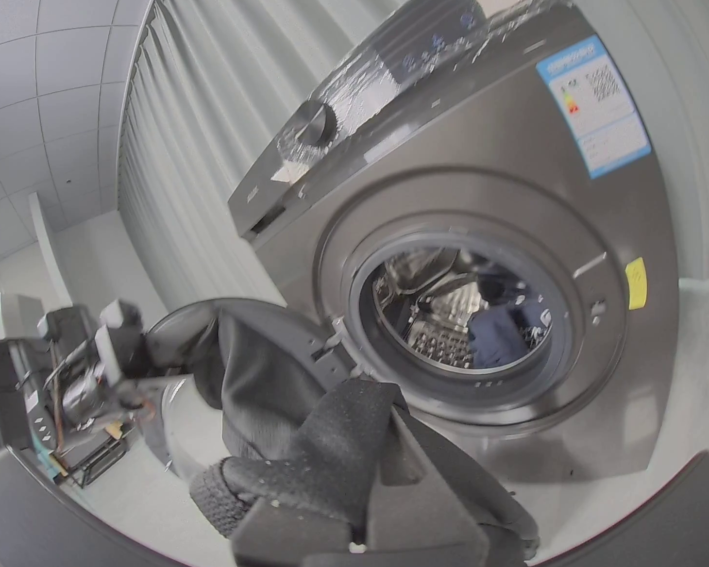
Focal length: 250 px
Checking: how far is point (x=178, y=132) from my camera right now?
Looking through the camera, point (x=178, y=132) is about 1227mm away.
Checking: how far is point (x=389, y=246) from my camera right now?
From the lens, point (x=389, y=246) is about 311mm away.
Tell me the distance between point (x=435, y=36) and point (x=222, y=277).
The distance from point (x=435, y=36) to point (x=222, y=277) is 1858mm.
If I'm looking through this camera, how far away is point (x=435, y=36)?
The z-distance from the camera to point (x=435, y=36) is 156mm.
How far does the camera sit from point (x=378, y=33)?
From the look of it, point (x=378, y=33) is 183mm from the camera.
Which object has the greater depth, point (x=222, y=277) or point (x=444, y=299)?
Of point (x=222, y=277) and point (x=444, y=299), the more remote from the camera is point (x=222, y=277).
